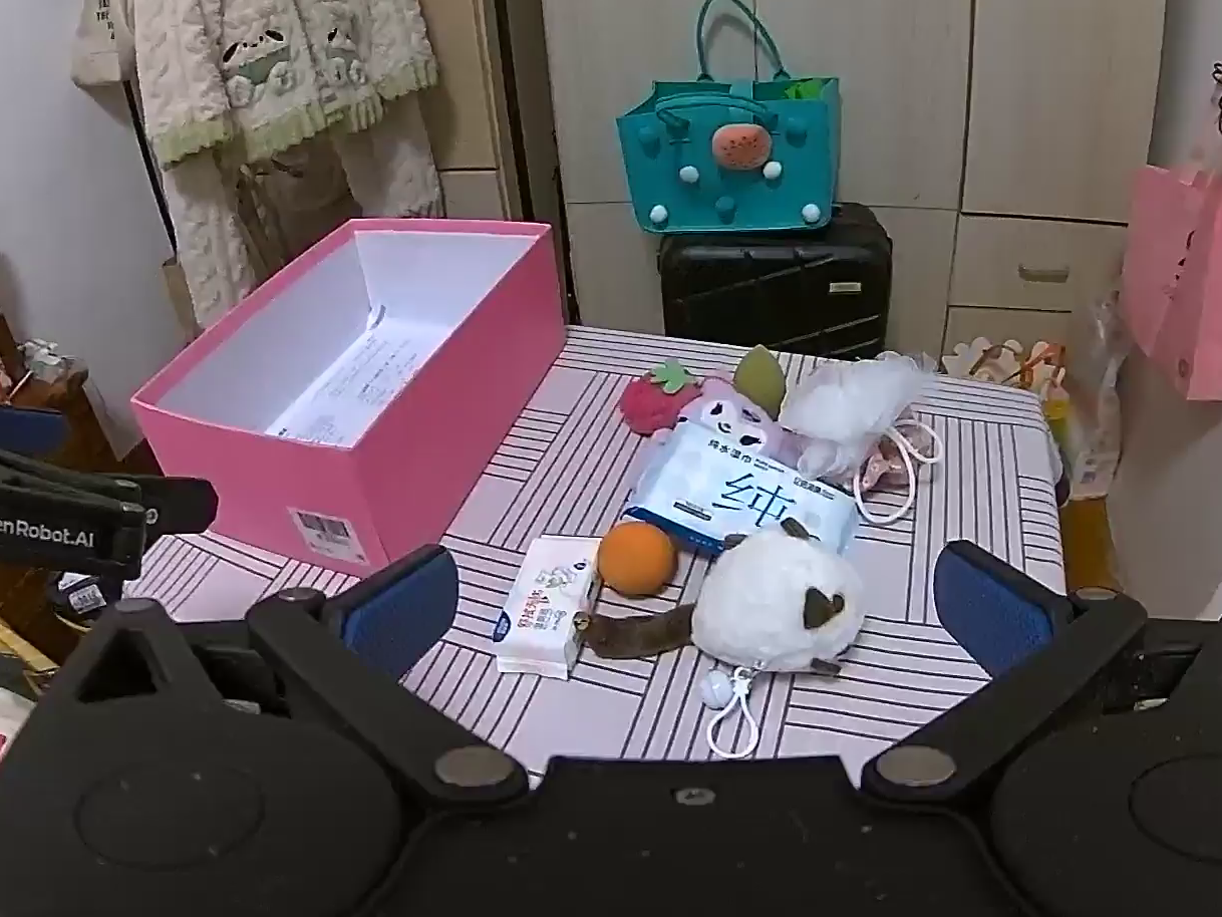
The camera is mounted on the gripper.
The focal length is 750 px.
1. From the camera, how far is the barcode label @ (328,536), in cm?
Around 39.4 centimeters.
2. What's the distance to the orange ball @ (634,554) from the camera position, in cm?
It's 39.4 centimeters away.
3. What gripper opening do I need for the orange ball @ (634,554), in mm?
I'd say 43 millimeters.
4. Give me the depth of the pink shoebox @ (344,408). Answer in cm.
That's 55.6 centimeters.
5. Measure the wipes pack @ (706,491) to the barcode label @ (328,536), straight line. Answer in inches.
Estimated: 8.8 inches.
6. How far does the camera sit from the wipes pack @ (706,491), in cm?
Somewhere near 42.1 centimeters.
